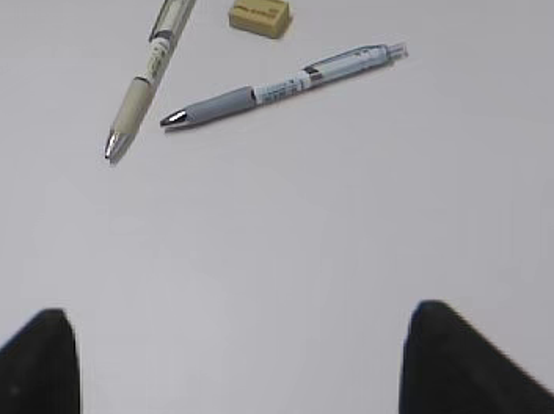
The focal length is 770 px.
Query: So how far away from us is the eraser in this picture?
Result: 45.0 centimeters.
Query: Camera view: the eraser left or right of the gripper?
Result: Right, I think.
